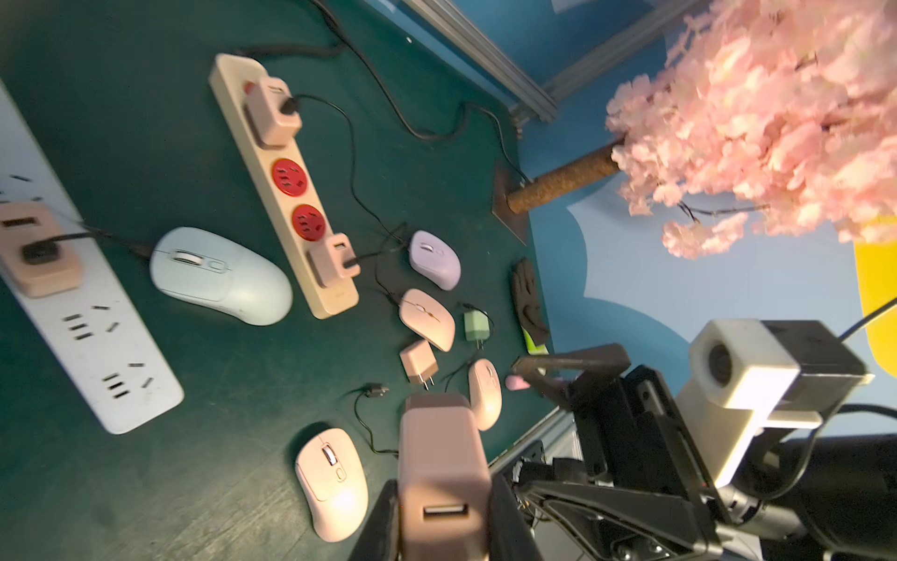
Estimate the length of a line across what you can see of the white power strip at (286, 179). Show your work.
True size ≈ 5.1 cm
Edges: (258, 192), (307, 171)
Size in the image = sqrt((307 - 258)^2 + (192 - 171)^2) = 53 px
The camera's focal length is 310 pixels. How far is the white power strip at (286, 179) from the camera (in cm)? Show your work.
Depth = focal length * true size / size in the image = 310 * 5.1 / 53 = 29.8 cm
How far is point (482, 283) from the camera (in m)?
0.592
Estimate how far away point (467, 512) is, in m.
0.074
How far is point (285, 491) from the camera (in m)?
0.302
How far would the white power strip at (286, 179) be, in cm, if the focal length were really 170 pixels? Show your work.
Depth = focal length * true size / size in the image = 170 * 5.1 / 53 = 16.4 cm
